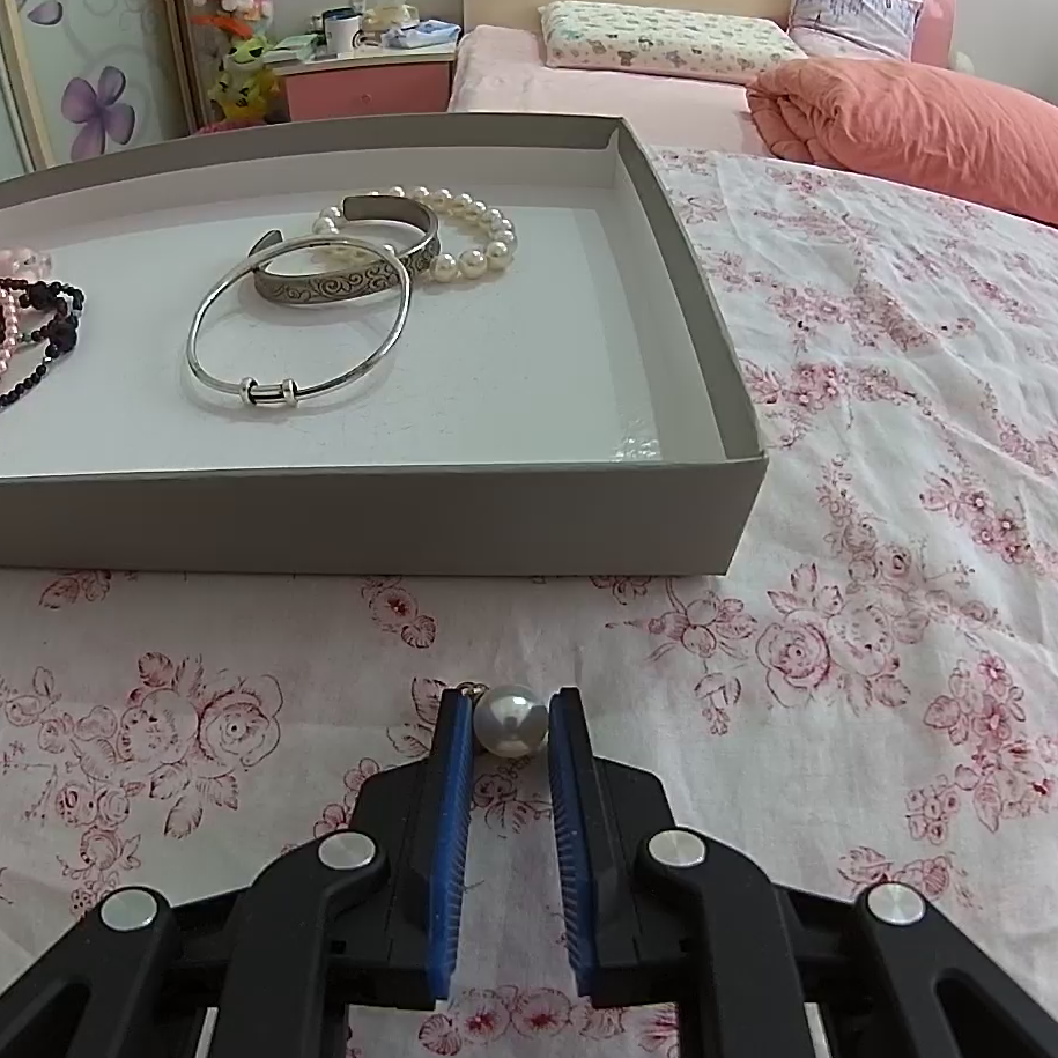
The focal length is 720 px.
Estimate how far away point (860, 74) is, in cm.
86.6
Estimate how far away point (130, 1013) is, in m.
0.049
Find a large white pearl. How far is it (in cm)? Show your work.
Location: (509, 720)
Endpoints: (510, 686), (510, 757)
Apparent size = 757 - 686 = 71 px
True size ≈ 1.2 cm
Distance from the camera = focal length * true size / apparent size = 720 * 1.2 / 71 = 12.2 cm
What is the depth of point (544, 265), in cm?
22.9
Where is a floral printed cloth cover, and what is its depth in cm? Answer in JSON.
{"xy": [1055, 642], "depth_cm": 13.7}
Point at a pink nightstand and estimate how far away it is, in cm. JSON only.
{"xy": [393, 79], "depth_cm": 152.7}
